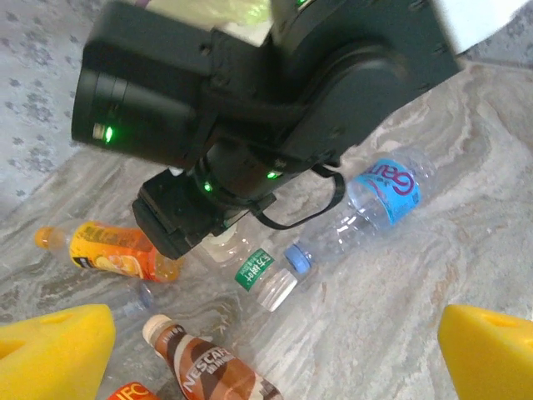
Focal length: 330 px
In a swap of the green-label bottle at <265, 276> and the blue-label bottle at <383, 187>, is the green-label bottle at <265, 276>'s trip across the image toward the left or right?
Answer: right
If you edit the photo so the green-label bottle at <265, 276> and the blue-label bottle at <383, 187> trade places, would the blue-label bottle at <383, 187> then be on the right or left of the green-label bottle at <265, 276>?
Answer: left
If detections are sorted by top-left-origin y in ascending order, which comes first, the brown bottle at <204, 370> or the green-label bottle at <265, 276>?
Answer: the green-label bottle
